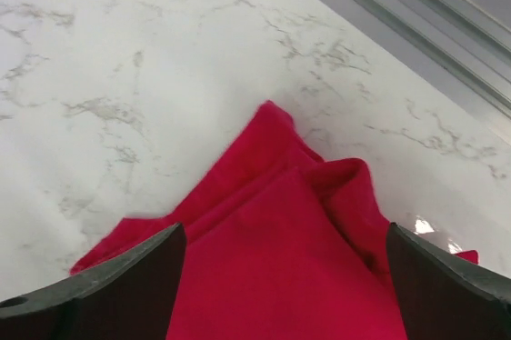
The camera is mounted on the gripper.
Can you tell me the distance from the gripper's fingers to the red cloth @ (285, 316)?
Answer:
8.9 centimetres
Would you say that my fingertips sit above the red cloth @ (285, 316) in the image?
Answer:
yes
